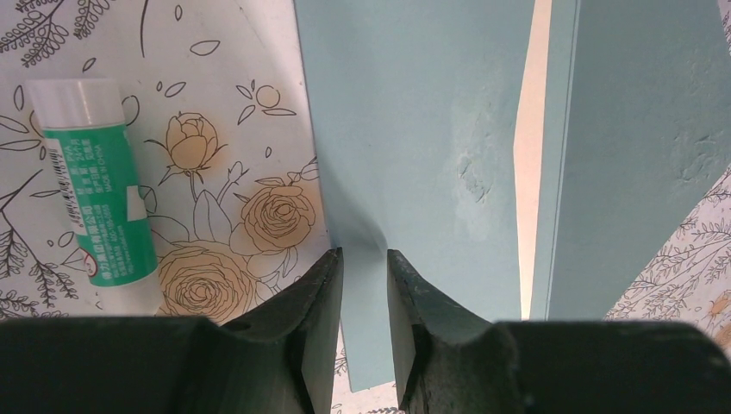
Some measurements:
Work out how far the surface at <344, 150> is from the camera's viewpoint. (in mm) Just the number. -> 139
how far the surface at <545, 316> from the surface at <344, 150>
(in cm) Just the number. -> 15.0
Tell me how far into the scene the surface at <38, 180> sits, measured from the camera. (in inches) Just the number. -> 4.5
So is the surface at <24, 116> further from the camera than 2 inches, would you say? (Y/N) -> Y.
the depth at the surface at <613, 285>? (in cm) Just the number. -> 21.1
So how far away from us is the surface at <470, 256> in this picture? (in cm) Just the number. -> 17.3
